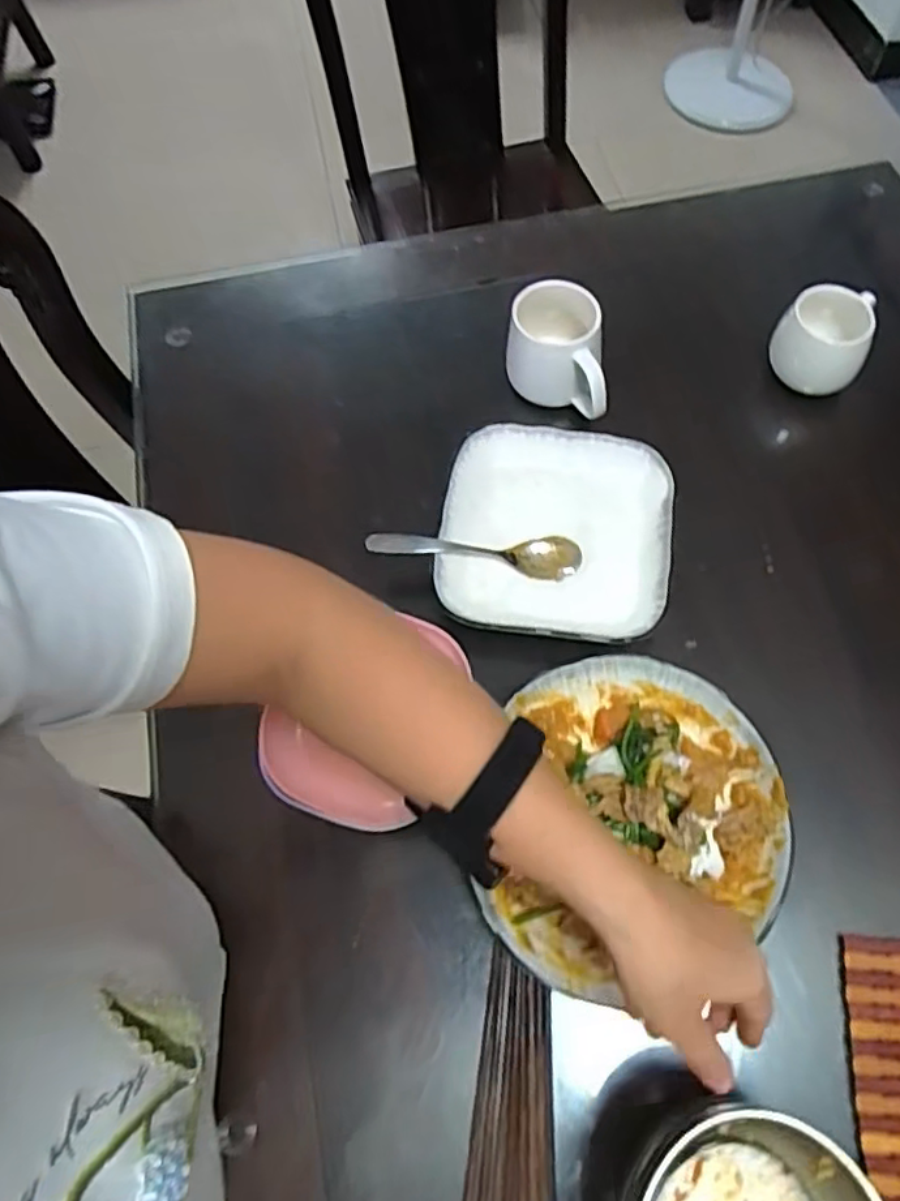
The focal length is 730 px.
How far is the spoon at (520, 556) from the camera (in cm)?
61.7
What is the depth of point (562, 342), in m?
0.651
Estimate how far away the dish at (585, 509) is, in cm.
64.6
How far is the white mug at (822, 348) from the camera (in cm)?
71.9
